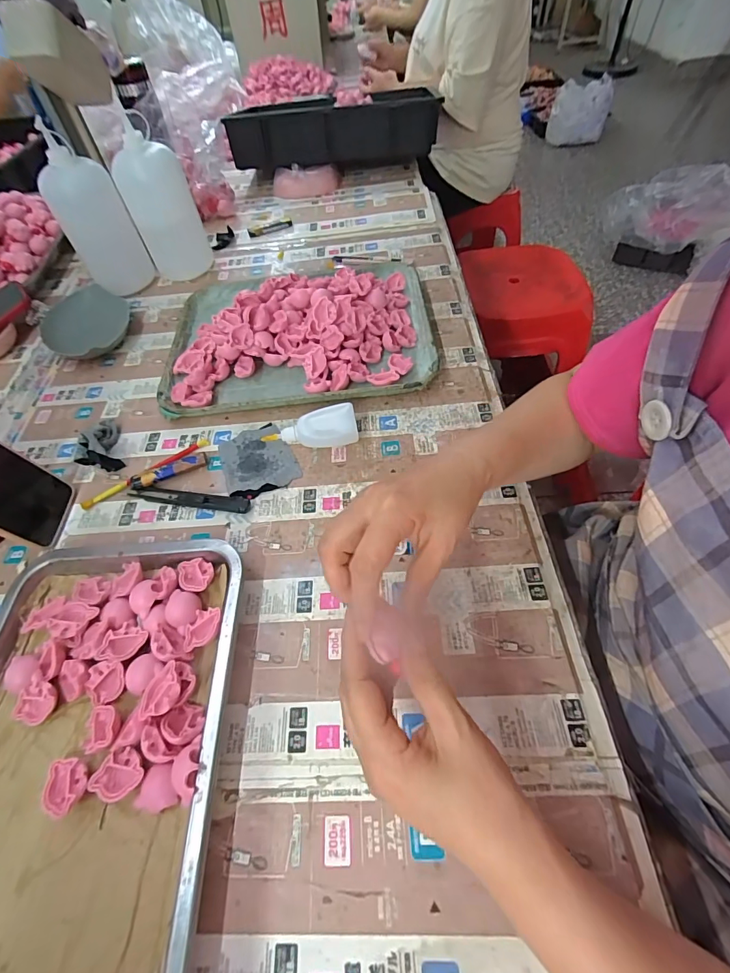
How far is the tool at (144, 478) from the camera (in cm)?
46.6
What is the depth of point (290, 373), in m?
0.527
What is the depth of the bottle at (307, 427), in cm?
46.2
